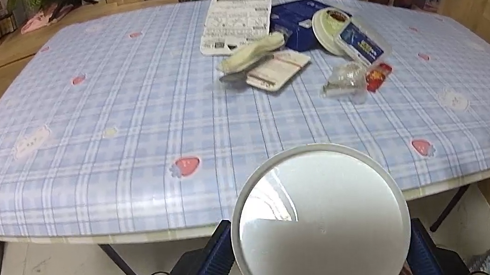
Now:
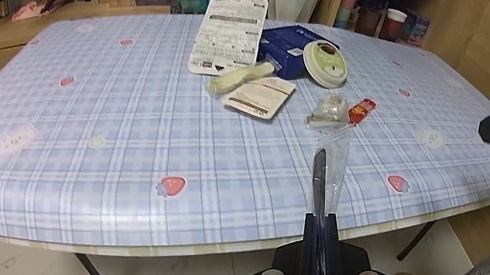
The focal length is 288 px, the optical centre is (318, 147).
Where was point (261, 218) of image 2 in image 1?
hidden
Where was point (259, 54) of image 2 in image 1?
[271, 29]
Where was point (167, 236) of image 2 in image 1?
[184, 217]
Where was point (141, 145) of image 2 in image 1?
[154, 130]
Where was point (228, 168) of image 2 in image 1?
[243, 144]
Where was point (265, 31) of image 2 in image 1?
[274, 7]
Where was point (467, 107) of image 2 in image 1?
[489, 68]
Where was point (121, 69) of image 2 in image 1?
[132, 61]
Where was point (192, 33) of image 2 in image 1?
[201, 17]
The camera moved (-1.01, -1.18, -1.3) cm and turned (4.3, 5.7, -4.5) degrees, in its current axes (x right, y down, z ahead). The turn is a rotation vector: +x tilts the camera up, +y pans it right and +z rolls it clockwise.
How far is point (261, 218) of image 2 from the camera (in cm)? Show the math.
In image 1: hidden, so can't triangulate
Depth by eye ≈ 26.4 cm
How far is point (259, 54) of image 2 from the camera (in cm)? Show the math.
In image 1: (271, 29)
Lens distortion: too large to triangulate
Depth by eye ≈ 46.1 cm
